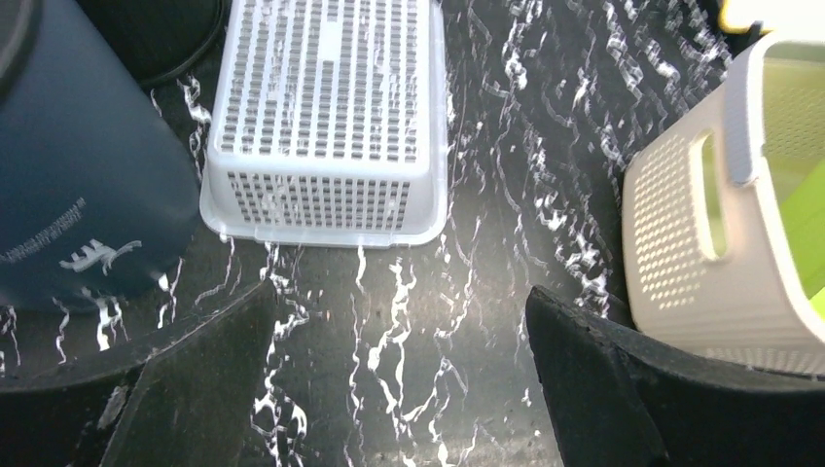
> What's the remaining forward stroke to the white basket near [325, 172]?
The white basket near [325, 172] is 19.7 cm ahead.
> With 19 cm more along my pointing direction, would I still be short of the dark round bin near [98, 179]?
No
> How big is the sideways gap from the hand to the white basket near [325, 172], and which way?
6.9 cm to the left.
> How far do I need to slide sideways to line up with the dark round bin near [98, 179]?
Should be 20.2 cm to the left.
